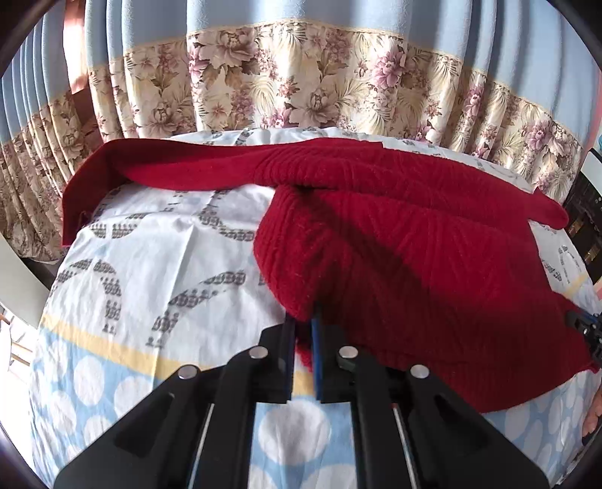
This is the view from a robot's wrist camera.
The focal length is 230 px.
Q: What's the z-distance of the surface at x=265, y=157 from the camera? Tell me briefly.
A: The surface at x=265, y=157 sits about 0.244m away.
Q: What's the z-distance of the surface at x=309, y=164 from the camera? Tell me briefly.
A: The surface at x=309, y=164 sits about 0.220m away.
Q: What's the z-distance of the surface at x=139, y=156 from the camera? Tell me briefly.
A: The surface at x=139, y=156 sits about 0.251m away.
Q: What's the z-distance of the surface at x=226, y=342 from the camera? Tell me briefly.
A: The surface at x=226, y=342 sits about 0.154m away.
